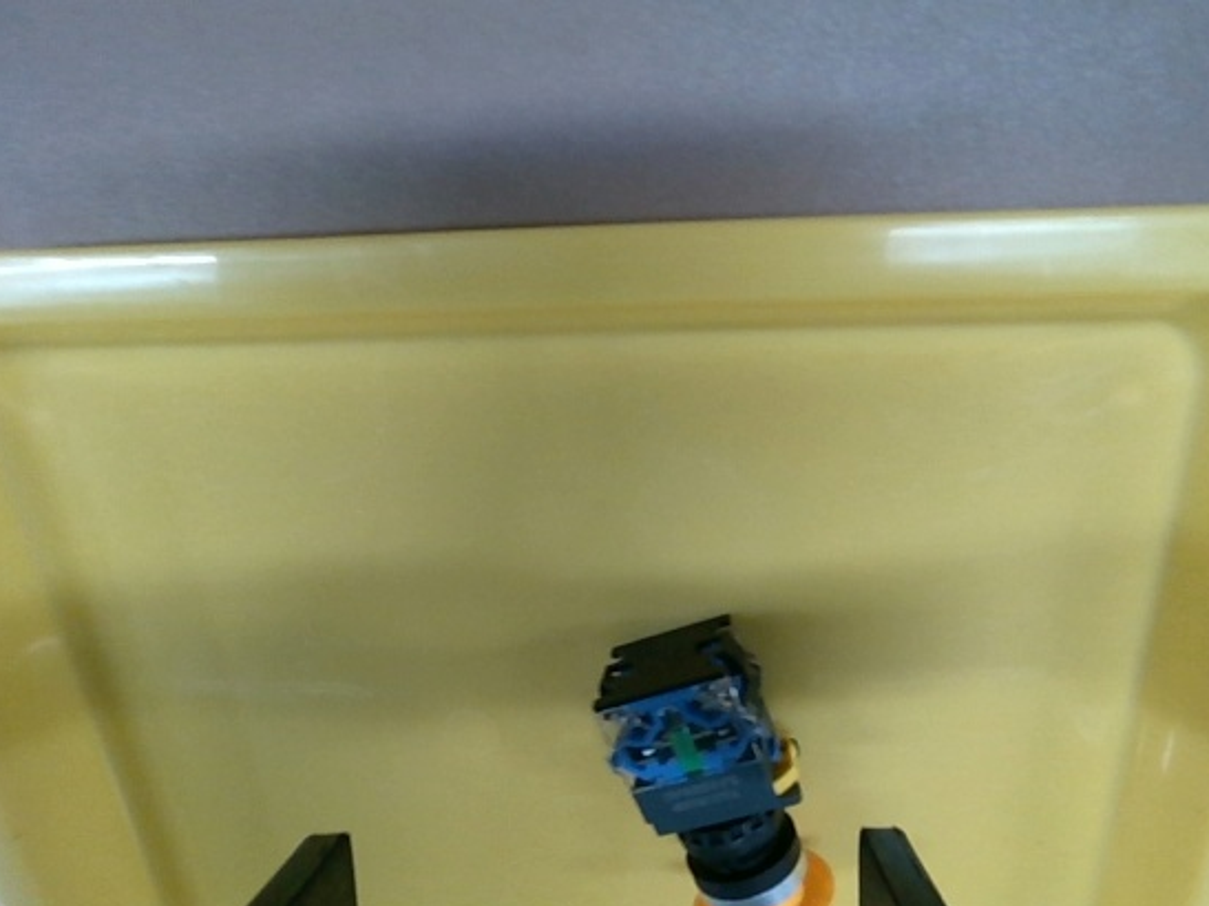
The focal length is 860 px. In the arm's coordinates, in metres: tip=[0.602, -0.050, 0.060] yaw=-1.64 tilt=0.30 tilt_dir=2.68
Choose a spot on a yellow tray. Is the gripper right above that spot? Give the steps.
Yellow tray: at (129, 288)
Going straight down, the gripper lands at: (632, 735)
Error right in the image ≈ -0.097 m
Error up in the image ≈ 0.100 m
Image right, in the arm's axes = (cos(yaw), sin(yaw)) = (cos(-1.64), sin(-1.64)) = (-0.069, -0.998)
Image up, in the arm's axes = (-sin(yaw), cos(yaw)) = (0.998, -0.069)
Move = error right × image right + error up × image up = -0.097 × (-0.069, -0.998) + 0.100 × (0.998, -0.069) = (0.106, 0.090) m
Target = tip + move = (0.602, -0.050) + (0.106, 0.090) = (0.708, 0.040) m
Length of the move = √(0.106² + 0.090²) = 0.139 m
Lined up (within 0.02 m)? 0.139 ≥ 0.02, so no
